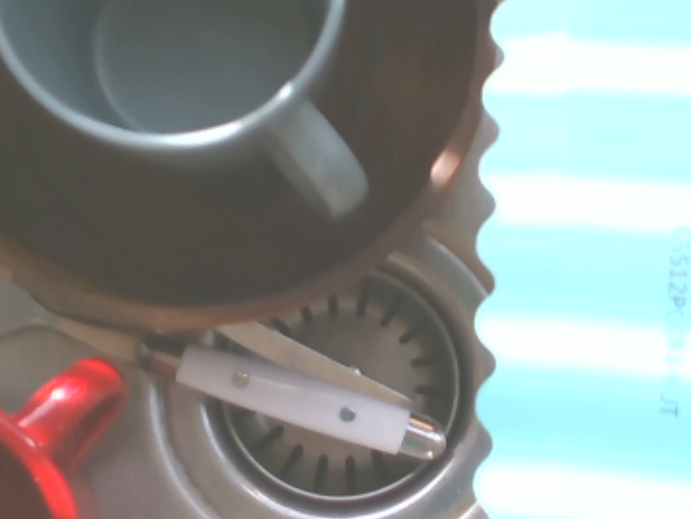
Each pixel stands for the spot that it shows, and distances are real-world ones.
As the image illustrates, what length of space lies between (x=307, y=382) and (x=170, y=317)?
0.058 meters

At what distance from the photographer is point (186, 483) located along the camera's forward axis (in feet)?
1.221

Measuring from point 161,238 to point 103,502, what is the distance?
0.086 metres

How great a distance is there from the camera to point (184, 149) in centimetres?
29.4

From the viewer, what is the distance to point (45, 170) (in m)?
0.370

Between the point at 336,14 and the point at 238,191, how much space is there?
9.0cm

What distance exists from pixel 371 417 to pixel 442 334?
40 mm

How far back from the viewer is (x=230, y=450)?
1.242 ft

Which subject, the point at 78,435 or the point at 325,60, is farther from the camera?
the point at 78,435

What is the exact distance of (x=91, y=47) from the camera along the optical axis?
1.221 ft

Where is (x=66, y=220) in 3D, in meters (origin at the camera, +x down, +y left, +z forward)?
(-0.012, 0.085, 0.365)

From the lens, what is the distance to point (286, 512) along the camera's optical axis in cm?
37.1

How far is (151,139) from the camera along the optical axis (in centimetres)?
29.3

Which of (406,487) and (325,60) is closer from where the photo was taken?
(325,60)

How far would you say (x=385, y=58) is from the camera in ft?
1.213

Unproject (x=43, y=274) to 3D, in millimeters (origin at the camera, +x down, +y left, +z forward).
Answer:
(5, 85, 337)

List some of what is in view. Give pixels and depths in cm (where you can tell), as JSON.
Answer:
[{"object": "drain", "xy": [327, 467], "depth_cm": 39.6}, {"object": "knife", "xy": [647, 340]}]
